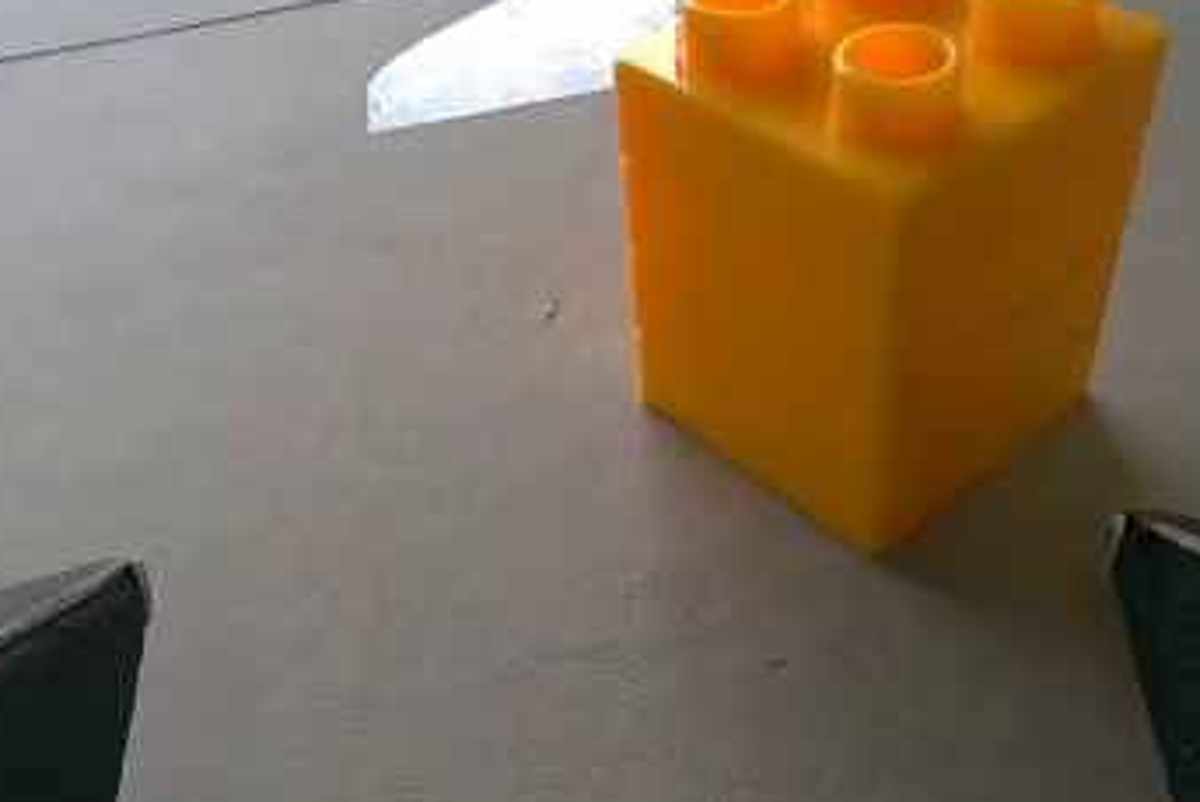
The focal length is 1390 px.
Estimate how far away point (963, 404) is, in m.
0.122
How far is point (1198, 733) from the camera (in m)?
0.091
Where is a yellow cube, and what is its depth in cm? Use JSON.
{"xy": [886, 201], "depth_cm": 10.3}
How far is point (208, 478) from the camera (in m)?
0.143
